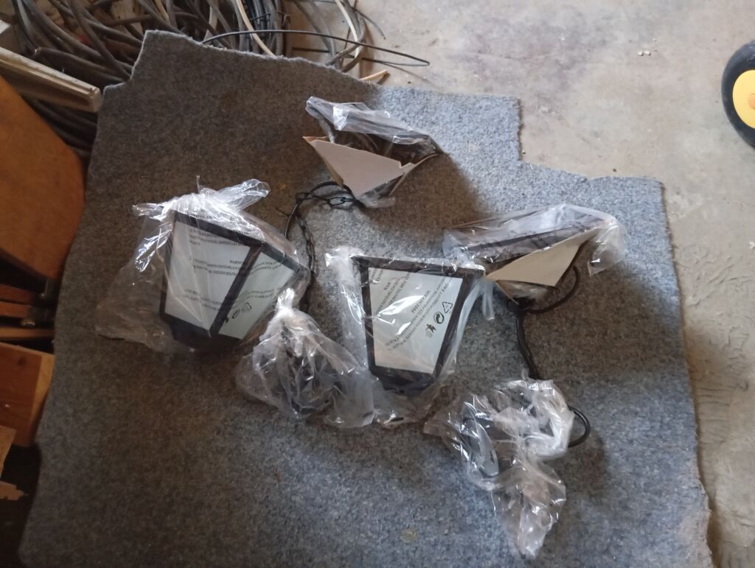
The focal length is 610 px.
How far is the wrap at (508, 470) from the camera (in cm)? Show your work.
Endpoints: (434, 415), (538, 554)
Actual size ≈ 30.2 cm
Size in pixels = sqrt((538 - 434)^2 + (554 - 415)^2) = 174 px
Depth = focal length * actual size / size in pixels = 610 * 30.2 / 174 = 105.9 cm
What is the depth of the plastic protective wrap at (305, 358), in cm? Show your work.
Endpoints: (253, 346), (373, 419)
Actual size ≈ 25.7 cm
Size in pixels = sqrt((373 - 253)^2 + (419 - 346)^2) = 140 px
Depth = focal length * actual size / size in pixels = 610 * 25.7 / 140 = 112.0 cm
